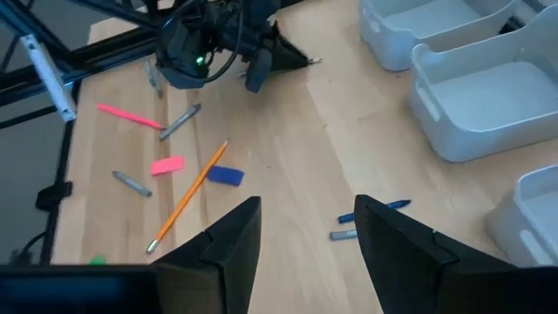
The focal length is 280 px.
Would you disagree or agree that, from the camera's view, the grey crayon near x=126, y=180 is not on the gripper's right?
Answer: Agree
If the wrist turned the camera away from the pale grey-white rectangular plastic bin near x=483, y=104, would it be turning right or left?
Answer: Left
